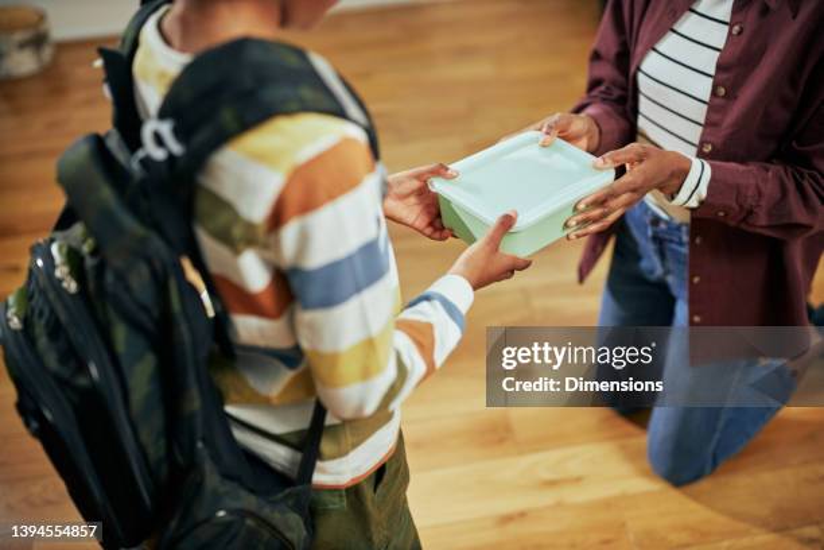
how far away is the shirt cuff at <694, 185> from the camera in this shot
Measure in meters. Tell me briefly. The shirt cuff at <694, 185> sits 1.5 meters from the camera.
Give me the depth of the lunchbox lid at <523, 179>. Measure in meters. Tell me briefly. Relative to the camera, the lunchbox lid at <523, 179> sits at a depth of 1.5 meters.
What is the depth value of the sweater sleeve at <357, 286> (meters)? Tell me briefly. The sweater sleeve at <357, 286> appears at a camera distance of 1.1 meters.
